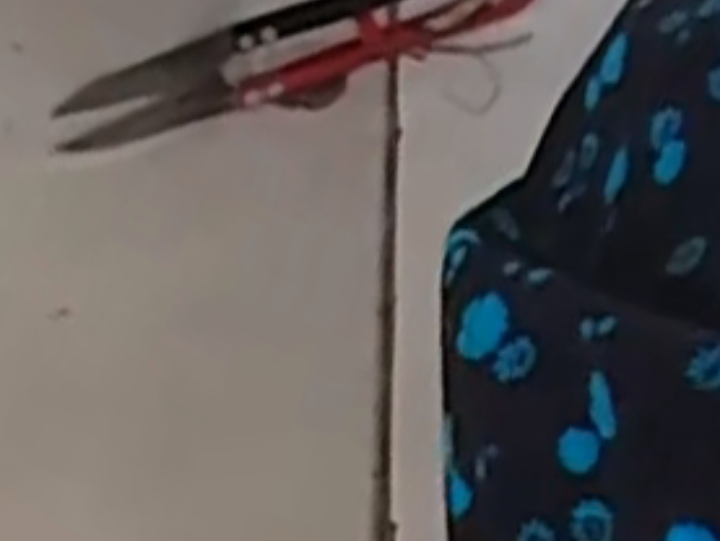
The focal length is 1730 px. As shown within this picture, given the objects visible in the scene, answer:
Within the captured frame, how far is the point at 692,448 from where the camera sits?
0.241m

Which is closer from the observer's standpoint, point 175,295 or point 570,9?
point 175,295

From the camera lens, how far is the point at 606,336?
251 mm

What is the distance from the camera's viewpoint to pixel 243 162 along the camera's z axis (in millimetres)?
371

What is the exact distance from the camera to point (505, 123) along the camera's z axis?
373 millimetres

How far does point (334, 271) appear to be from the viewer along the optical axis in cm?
35.4

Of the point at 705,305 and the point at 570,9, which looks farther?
the point at 570,9

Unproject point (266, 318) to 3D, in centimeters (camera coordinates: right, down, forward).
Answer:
(-1.9, 1.0, 34.8)

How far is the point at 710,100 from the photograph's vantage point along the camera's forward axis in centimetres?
29.0

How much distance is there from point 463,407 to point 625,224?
4.8 centimetres

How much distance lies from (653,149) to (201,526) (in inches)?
4.27

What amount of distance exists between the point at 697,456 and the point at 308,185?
0.482 ft

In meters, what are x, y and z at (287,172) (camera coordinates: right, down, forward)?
(-0.016, -0.021, 0.371)

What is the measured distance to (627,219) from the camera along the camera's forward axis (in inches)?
11.57

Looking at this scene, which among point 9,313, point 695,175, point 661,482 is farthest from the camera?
point 9,313

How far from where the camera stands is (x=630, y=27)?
32.3 centimetres

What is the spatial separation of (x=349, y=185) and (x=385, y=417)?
0.195ft

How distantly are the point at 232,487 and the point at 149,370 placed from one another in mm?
30

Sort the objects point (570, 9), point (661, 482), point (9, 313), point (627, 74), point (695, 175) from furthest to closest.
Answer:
point (570, 9) > point (9, 313) > point (627, 74) > point (695, 175) > point (661, 482)

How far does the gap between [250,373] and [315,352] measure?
0.044 feet

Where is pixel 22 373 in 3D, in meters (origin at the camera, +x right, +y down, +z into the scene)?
(-0.067, 0.020, 0.340)

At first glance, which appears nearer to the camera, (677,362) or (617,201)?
(677,362)

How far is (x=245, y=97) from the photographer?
1.221 feet
